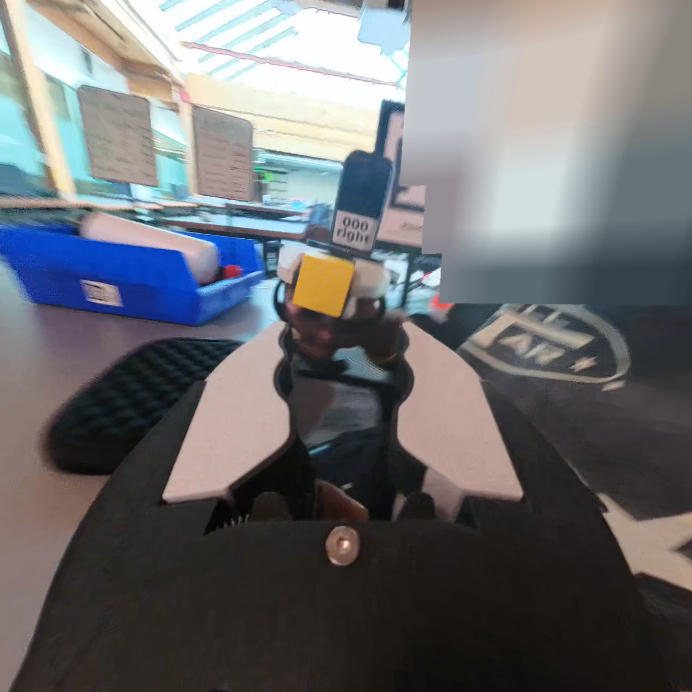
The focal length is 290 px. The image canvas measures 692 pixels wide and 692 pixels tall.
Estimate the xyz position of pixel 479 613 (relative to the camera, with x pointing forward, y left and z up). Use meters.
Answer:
(0.042, -0.019, -0.039)

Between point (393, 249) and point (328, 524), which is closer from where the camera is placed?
point (328, 524)

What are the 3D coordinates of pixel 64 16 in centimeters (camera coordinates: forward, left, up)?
(399.4, 387.5, 454.0)

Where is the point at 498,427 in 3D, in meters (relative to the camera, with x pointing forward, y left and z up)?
(0.075, -0.039, -0.021)

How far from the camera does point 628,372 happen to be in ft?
0.47

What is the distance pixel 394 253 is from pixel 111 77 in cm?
696.3

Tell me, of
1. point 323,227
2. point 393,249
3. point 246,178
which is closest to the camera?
point 393,249

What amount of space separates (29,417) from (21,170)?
4550 millimetres

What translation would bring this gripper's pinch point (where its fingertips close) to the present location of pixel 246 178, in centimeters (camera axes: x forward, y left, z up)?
(121.9, 46.5, 77.6)

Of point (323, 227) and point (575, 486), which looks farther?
point (323, 227)

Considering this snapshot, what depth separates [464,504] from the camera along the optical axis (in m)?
0.06

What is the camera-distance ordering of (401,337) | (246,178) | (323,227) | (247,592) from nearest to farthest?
(247,592)
(401,337)
(246,178)
(323,227)

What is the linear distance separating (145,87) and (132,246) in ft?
22.87

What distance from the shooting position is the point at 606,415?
0.14m

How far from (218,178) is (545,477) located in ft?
5.28

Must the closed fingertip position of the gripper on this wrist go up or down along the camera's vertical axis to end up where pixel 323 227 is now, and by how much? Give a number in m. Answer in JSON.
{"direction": "up", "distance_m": 0.752}

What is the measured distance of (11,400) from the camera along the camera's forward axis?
0.774 feet

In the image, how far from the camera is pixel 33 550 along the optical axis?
142mm

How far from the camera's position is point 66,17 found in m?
4.01

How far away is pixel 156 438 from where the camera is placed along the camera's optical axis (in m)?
0.07

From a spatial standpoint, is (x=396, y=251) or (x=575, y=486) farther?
(x=396, y=251)

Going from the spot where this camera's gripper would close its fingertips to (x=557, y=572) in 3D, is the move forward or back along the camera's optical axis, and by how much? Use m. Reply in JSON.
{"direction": "back", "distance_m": 0.094}

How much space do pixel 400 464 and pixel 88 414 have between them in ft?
0.76

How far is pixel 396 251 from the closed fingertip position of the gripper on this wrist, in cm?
51.5

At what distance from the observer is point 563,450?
0.14m

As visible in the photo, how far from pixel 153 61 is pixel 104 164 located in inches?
212.63

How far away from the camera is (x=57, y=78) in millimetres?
4122
